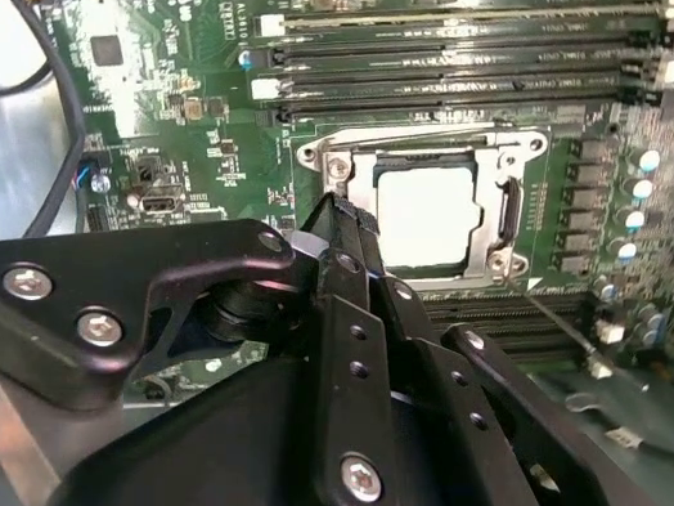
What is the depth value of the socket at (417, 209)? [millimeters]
218mm
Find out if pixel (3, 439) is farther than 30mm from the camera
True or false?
True
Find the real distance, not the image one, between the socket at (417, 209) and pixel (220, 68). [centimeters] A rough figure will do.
10cm
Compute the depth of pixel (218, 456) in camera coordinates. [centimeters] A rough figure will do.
7cm
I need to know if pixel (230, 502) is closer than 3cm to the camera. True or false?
False
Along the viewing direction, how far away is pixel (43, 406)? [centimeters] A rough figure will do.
7cm
